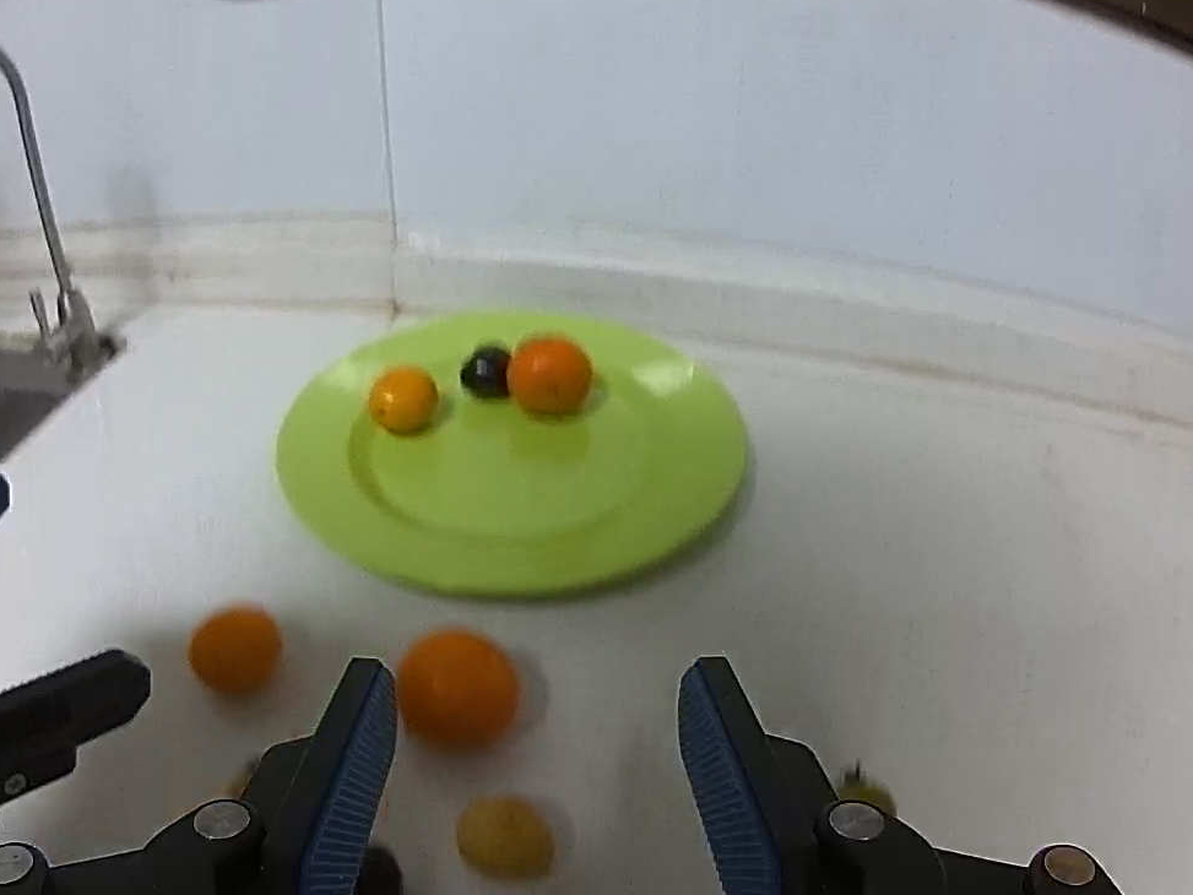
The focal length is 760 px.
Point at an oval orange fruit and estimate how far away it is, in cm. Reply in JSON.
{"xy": [454, 678], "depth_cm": 22.2}
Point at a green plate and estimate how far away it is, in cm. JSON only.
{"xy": [502, 500], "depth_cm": 33.2}
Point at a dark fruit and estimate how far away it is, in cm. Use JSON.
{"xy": [379, 883], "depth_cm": 17.9}
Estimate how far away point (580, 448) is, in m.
0.361
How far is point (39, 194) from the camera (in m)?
0.392
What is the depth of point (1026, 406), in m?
0.408
